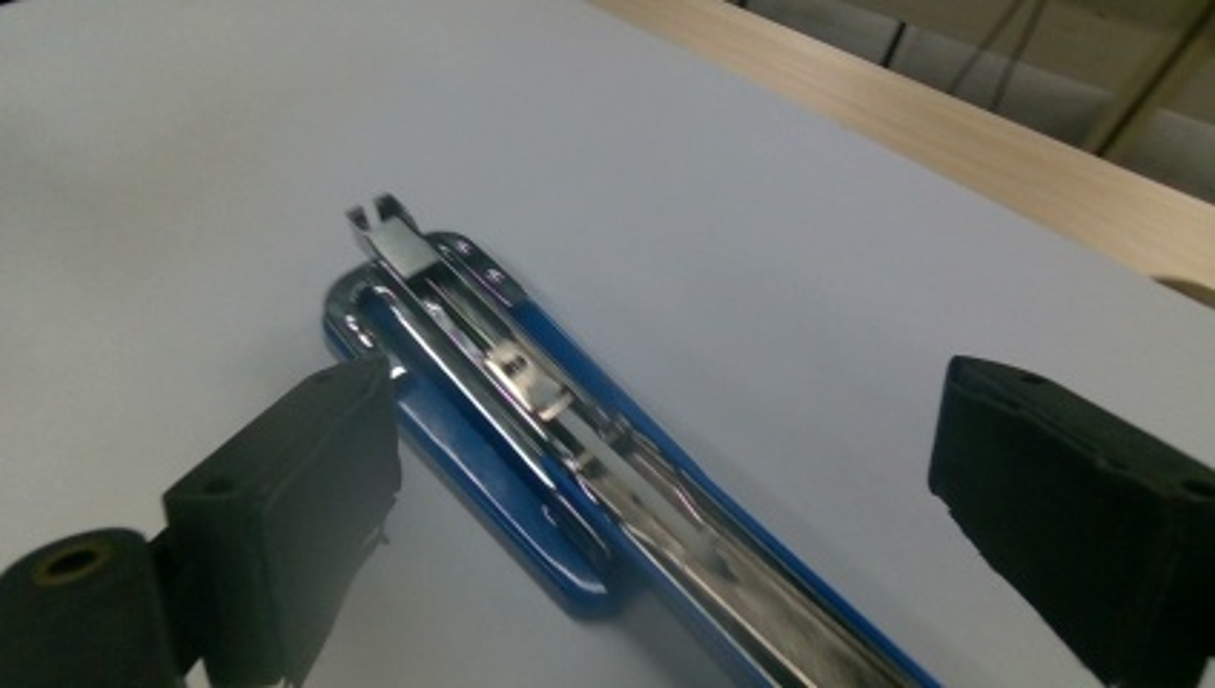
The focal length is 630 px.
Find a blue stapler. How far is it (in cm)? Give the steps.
Pixel: (568, 468)
Endpoints: (526, 567), (657, 430)
Size in pixels = √((657 − 526)² + (567 − 430)²) = 190 px
True size ≈ 4.7 cm
Distance = focal length × true size / size in pixels = 630 × 4.7 / 190 = 15.6 cm
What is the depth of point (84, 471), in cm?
17.5
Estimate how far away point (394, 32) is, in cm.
32.9
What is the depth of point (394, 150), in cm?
26.7
